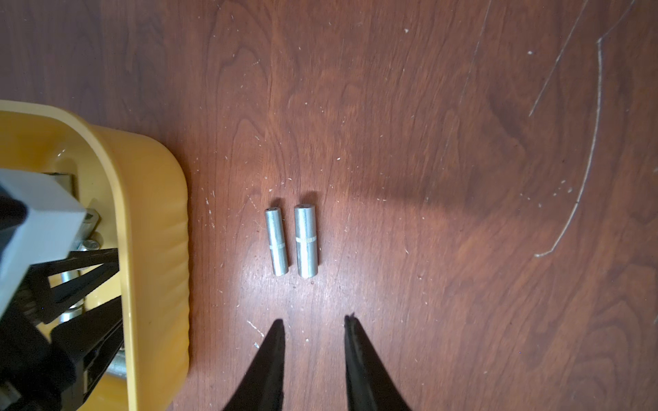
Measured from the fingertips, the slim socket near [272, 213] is 88 millimetres away.
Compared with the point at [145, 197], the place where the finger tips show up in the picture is lower.
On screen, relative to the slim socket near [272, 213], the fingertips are lower.
